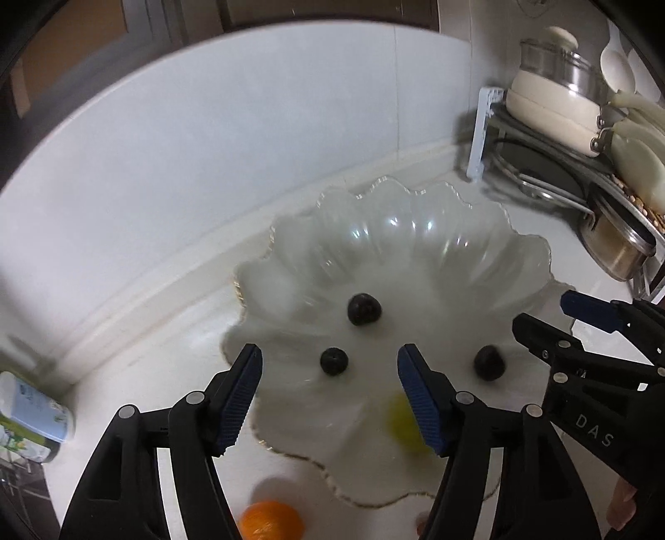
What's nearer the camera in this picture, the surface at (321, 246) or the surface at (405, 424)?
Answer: The surface at (405, 424), it seems.
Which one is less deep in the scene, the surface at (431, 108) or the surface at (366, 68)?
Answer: The surface at (366, 68) is closest.
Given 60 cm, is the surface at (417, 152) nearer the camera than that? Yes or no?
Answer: yes
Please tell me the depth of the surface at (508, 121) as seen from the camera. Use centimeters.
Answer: Somewhere near 24.1 cm.
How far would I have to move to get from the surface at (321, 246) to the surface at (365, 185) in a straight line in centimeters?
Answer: approx 12.3 cm
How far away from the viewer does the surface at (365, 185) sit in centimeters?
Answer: Roughly 30.8 cm.
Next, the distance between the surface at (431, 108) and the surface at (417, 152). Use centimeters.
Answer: ~7.7 cm
